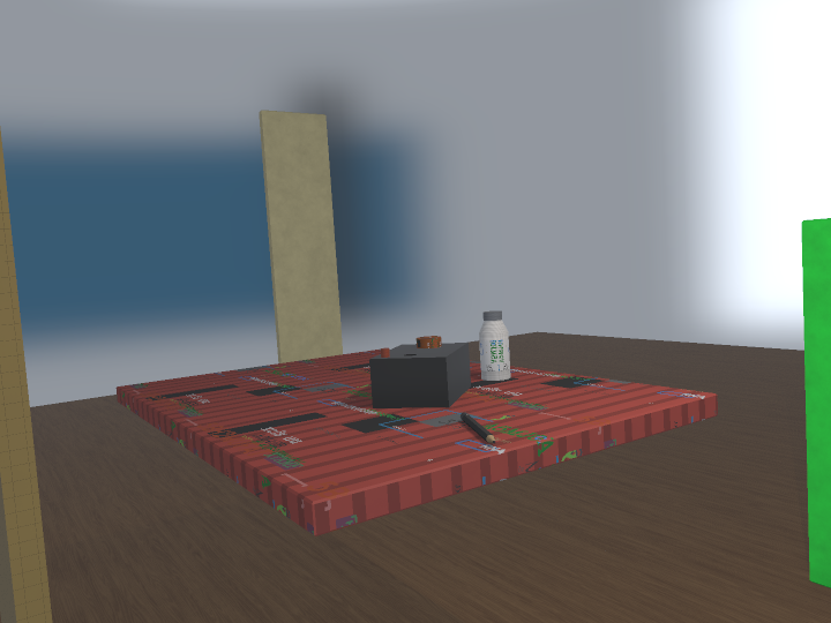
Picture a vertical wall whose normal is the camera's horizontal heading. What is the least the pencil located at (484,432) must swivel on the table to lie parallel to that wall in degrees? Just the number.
80

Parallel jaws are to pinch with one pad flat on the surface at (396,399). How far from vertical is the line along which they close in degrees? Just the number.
90

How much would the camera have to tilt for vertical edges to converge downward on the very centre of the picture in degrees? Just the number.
86

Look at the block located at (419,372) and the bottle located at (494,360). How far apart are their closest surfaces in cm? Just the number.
5.0

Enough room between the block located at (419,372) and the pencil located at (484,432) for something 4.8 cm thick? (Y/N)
Y

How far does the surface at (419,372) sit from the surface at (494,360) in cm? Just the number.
20.5

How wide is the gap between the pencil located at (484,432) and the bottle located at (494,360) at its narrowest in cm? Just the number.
26.1

